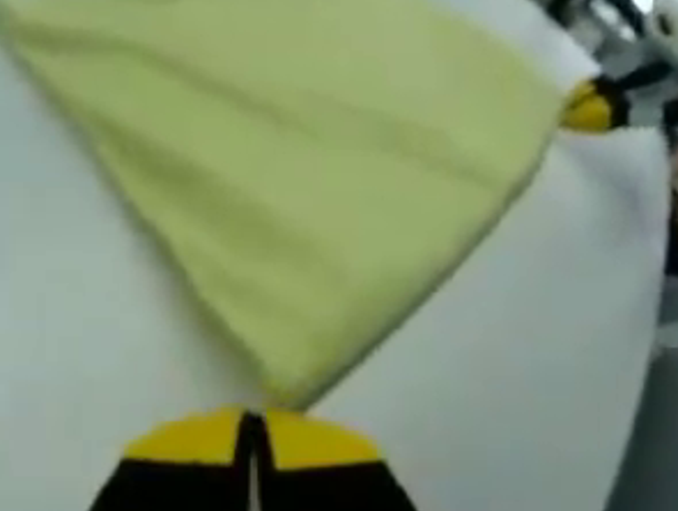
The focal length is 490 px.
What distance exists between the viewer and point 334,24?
28.1cm

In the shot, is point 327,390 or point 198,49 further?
point 198,49

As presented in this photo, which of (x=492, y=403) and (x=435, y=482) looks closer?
(x=435, y=482)

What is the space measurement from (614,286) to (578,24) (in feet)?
7.13

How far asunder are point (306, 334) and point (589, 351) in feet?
0.57

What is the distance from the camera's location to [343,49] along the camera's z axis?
0.875ft

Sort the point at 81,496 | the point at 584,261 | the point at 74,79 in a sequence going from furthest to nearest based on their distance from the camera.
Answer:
the point at 584,261, the point at 74,79, the point at 81,496

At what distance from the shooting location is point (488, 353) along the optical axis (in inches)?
7.82

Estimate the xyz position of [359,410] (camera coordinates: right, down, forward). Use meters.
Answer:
(0.008, 0.050, 0.153)

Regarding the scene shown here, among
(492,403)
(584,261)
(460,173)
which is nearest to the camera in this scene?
(492,403)

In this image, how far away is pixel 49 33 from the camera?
0.524 feet

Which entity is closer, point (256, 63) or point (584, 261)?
point (256, 63)

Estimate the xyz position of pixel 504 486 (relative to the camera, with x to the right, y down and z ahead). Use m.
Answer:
(0.066, 0.088, 0.166)

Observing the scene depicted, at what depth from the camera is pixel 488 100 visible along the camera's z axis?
339 millimetres

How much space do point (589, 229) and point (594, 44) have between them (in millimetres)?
2140

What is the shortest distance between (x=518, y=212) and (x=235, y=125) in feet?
0.57

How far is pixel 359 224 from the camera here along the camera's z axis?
7.58 inches

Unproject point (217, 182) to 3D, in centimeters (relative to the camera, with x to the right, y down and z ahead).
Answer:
(-4.2, -2.5, 16.6)

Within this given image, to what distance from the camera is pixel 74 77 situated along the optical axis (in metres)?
0.16

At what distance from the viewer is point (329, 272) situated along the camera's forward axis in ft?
0.56

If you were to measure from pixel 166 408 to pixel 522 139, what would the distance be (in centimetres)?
30.2

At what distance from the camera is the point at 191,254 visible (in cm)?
14.6

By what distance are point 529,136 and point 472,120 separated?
0.07 metres
